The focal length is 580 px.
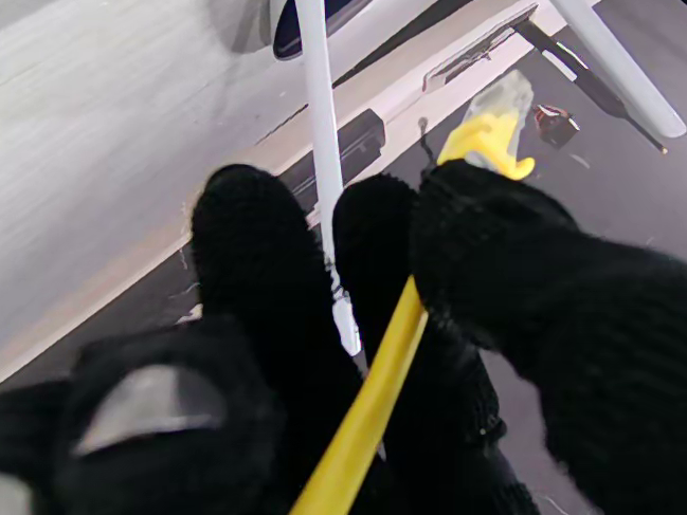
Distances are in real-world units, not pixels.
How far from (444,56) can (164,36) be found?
47.1 cm

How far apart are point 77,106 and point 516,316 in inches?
9.90

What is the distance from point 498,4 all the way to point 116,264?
1.888 ft

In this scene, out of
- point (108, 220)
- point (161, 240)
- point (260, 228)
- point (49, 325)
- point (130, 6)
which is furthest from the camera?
point (161, 240)

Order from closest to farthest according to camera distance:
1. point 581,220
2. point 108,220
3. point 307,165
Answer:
point 108,220 < point 307,165 < point 581,220

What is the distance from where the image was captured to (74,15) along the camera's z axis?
219 mm

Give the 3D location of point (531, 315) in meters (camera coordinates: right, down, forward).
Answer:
(0.024, 0.007, 0.072)

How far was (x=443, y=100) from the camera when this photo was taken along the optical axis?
661mm

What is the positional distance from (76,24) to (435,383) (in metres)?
0.20

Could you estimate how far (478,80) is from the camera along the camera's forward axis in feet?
2.26

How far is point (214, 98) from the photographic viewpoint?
38.3 cm

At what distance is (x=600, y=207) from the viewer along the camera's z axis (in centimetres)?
66.9

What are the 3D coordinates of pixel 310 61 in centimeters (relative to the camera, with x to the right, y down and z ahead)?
(-1.4, -8.3, 24.6)

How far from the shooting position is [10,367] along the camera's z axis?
0.45 meters

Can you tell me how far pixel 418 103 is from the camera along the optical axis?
648 mm

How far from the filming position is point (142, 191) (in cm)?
41.1

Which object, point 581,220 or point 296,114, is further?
point 581,220

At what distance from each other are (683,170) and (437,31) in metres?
0.37

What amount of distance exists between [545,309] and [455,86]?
0.65m

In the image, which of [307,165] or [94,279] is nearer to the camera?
[94,279]

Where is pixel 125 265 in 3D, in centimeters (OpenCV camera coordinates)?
(-18.1, 0.7, 48.9)

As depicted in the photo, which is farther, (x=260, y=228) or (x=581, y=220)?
(x=581, y=220)

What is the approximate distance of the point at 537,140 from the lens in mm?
682
